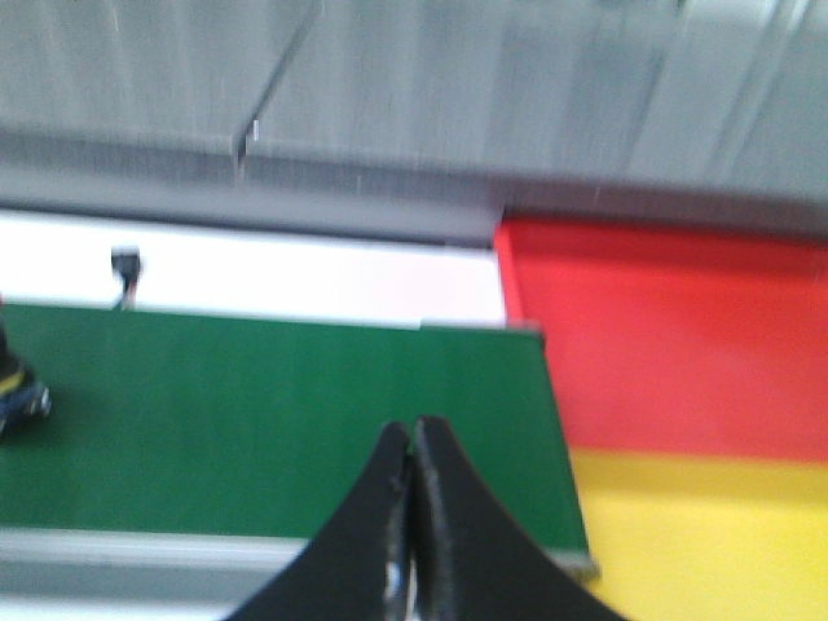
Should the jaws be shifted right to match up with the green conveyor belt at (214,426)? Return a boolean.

false

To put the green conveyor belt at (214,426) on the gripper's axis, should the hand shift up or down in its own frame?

down

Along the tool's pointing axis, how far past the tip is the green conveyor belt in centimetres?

18.0

